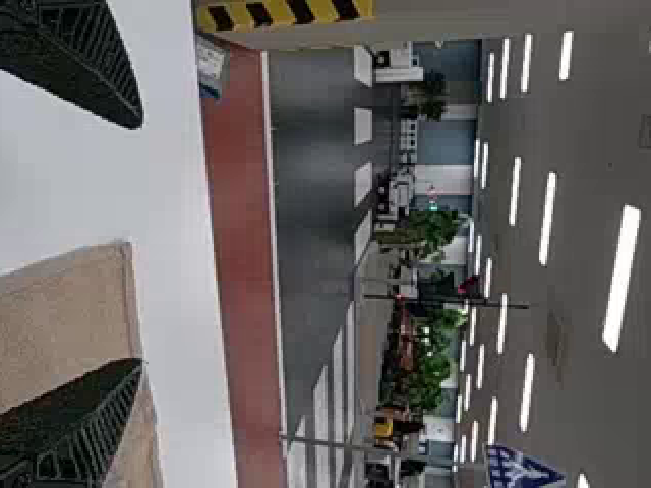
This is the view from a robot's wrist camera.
the spot at pixel (245, 163) depth value (metres) = 2.63
proximity winner the spot at pixel (224, 242) vs the spot at pixel (133, 291) = spot at pixel (133, 291)
distance camera to the spot at pixel (511, 428) (metres) = 7.46
straight-line distance the spot at pixel (511, 428) to the spot at pixel (224, 306) (metres) = 6.85
the spot at pixel (623, 55) farther than the spot at pixel (224, 306) by (metres) = 1.43
